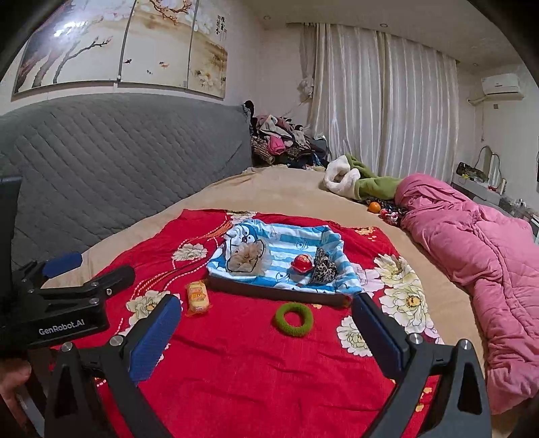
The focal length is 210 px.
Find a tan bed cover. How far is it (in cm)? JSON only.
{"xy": [286, 189], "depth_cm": 117.5}
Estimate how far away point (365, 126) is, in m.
2.162
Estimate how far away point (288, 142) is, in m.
1.943
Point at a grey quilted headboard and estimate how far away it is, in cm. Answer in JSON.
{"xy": [101, 162], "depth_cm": 55.5}
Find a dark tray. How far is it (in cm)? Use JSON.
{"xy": [276, 295], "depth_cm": 42.0}
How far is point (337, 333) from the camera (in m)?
0.336
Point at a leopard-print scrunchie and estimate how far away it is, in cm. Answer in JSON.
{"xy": [324, 266], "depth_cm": 45.0}
